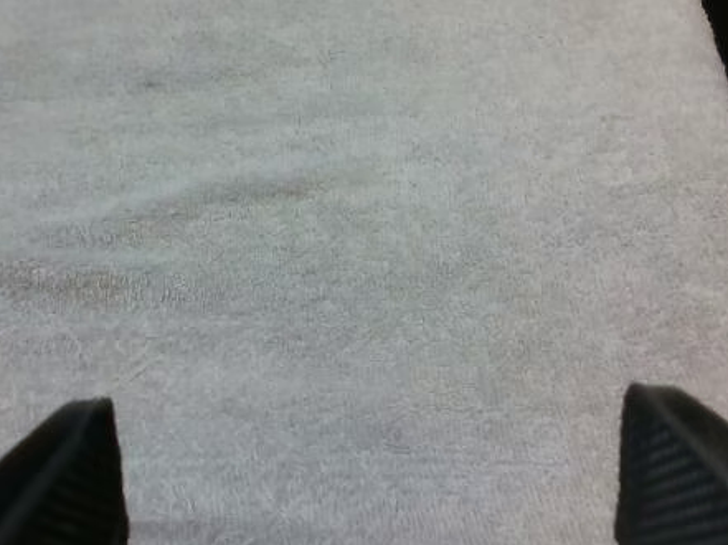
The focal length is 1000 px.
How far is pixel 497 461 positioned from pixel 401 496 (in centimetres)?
3.8

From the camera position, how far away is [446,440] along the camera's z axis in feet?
1.240

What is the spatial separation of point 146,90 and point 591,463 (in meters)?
0.307

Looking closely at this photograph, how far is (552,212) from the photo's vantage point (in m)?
0.455

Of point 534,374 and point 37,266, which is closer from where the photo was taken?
point 534,374

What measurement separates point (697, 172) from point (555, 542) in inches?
7.91

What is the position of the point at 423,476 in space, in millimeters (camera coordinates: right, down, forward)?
(21, 74, 368)

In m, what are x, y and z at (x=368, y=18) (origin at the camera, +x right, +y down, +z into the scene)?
(0.003, -0.143, 0.565)

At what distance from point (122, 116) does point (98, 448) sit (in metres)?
0.435

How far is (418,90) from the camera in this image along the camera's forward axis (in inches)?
20.46

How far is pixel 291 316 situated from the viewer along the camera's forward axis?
422 mm

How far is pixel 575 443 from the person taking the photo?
0.375 m

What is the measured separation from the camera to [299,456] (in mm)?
376

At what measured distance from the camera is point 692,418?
10.7cm

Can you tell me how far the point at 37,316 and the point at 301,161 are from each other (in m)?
0.145

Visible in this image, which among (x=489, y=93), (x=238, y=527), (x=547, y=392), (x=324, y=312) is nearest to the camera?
(x=238, y=527)

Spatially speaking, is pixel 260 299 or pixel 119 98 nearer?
pixel 260 299

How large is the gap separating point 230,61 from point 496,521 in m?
0.302

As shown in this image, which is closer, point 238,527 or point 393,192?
point 238,527

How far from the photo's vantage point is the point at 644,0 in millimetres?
559

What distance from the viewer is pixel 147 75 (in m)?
0.542

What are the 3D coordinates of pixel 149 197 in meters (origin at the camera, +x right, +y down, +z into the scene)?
(-0.103, -0.036, 0.476)

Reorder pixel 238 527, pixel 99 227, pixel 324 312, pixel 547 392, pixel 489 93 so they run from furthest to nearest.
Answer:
pixel 489 93 → pixel 99 227 → pixel 324 312 → pixel 547 392 → pixel 238 527
